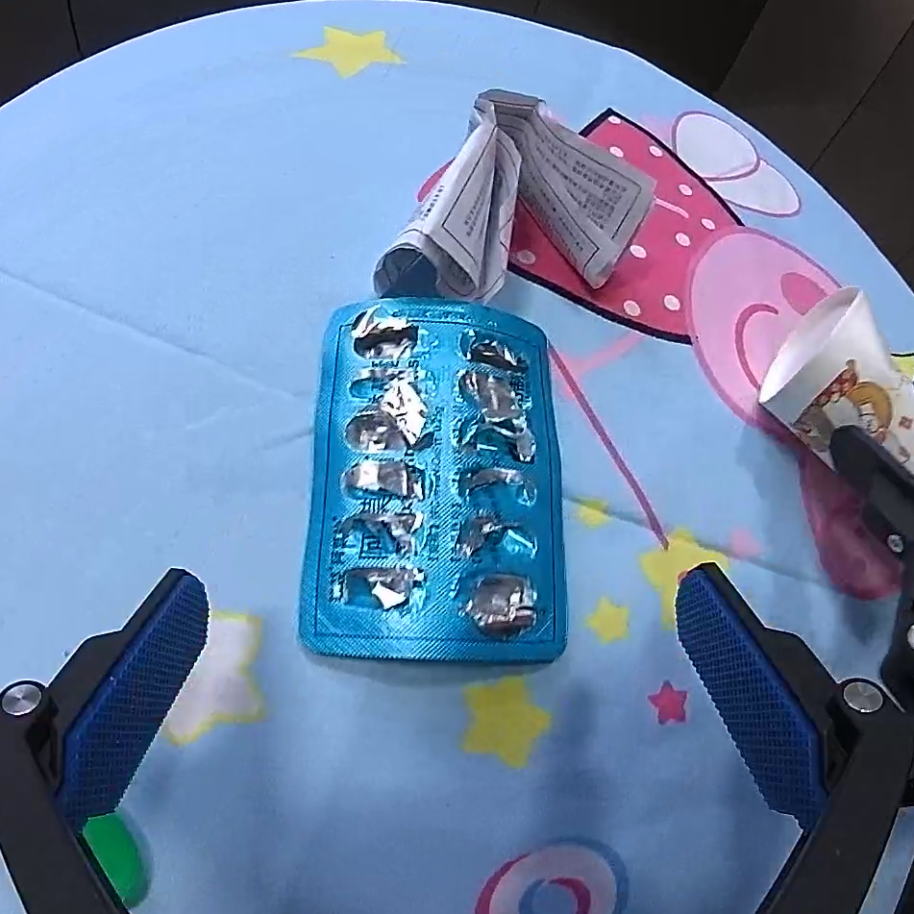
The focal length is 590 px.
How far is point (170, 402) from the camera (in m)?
0.157
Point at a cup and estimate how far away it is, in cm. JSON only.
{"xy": [837, 376], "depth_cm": 14.6}
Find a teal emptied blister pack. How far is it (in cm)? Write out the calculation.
Position in the image: (433, 491)
Edge pixels: (314, 473), (561, 487)
Size in pixels = sqrt((561 - 314)^2 + (487 - 473)^2) = 247 px
Real size: about 6.6 cm
Depth = focal length * real size / size in pixels = 590 * 6.6 / 247 = 15.8 cm
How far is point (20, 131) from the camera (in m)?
0.197
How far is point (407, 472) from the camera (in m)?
0.146
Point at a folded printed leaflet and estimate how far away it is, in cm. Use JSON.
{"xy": [510, 203], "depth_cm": 17.2}
